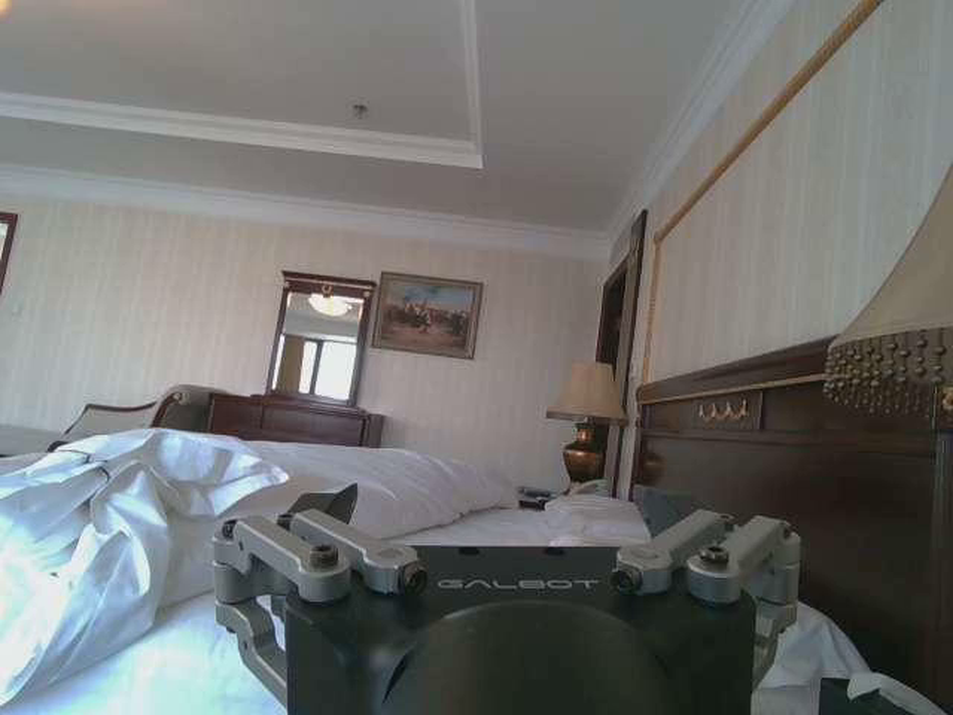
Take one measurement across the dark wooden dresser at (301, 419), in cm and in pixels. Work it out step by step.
True span: about 115.2 cm
Edge pixels: (209, 414), (381, 424)
Span in the image = sqrt((381 - 209)^2 + (424 - 414)^2) = 172 px
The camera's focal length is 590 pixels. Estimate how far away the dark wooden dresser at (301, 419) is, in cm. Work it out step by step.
Distance = focal length * true span / span in the image = 590 * 115.2 / 172 = 395.2 cm
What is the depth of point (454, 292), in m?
4.377
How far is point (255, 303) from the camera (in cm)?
441.8
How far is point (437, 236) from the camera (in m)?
4.429
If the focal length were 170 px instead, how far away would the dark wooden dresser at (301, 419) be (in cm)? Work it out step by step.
Distance = focal length * true span / span in the image = 170 * 115.2 / 172 = 113.9 cm
